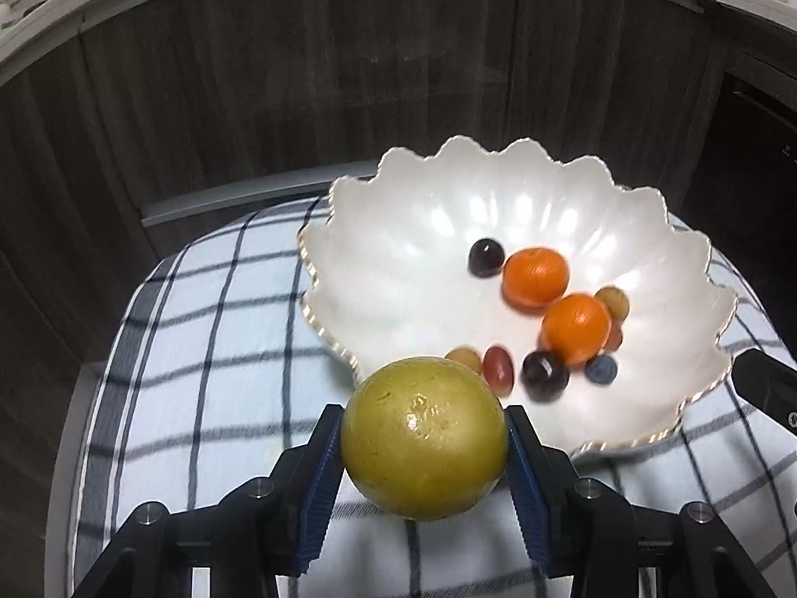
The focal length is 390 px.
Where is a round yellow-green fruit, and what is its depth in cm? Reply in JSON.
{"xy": [422, 435], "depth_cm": 8.7}
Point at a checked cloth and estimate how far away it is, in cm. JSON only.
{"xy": [217, 377], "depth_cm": 23.2}
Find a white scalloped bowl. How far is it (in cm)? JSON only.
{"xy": [394, 291], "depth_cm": 27.6}
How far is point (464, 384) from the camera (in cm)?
9.9
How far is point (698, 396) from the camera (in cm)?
15.8
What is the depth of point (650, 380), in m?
0.218
